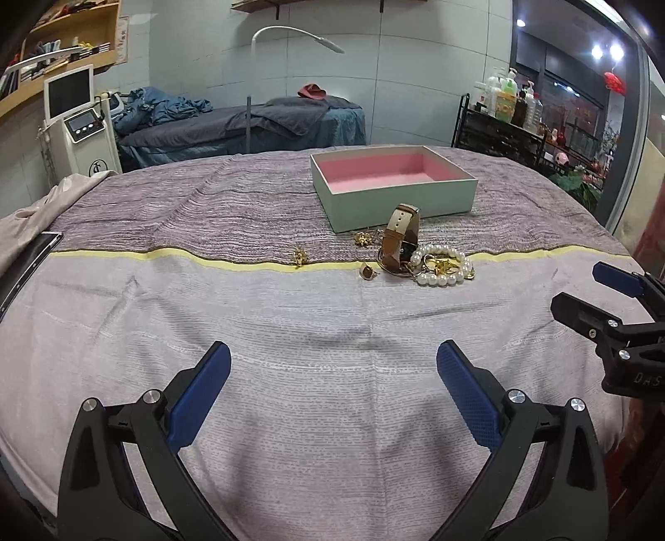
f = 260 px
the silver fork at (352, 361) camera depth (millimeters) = not in this picture
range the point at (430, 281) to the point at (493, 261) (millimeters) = 89
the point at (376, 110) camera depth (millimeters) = 1273
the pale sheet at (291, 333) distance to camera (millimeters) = 174
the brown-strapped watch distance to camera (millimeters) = 208
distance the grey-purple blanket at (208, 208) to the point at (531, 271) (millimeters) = 418
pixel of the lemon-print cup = no lemon-print cup in view
